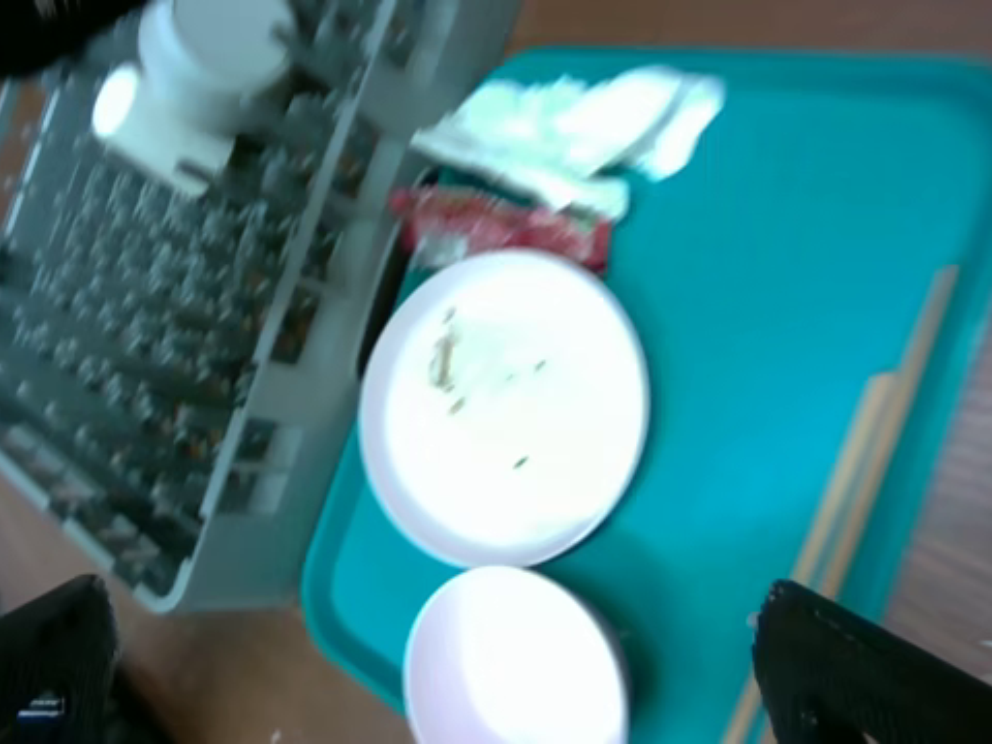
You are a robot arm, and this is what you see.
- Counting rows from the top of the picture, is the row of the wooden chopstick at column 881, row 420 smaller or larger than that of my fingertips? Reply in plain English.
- The row number is smaller for the wooden chopstick at column 881, row 420.
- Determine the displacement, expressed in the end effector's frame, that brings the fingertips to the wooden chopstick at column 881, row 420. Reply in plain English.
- Measured from the fingertips in the gripper frame, the wooden chopstick at column 881, row 420 lies 202 mm to the right, 75 mm down and 194 mm forward.
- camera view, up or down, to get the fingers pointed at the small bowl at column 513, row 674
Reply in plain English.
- Aiming the end effector at the small bowl at column 513, row 674 requires, in the camera image, a move down.
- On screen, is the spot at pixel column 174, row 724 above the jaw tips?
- No.
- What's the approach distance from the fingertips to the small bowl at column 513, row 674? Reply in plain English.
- Measured along the approach axis, the fingertips are short of the small bowl at column 513, row 674 by 190 mm.
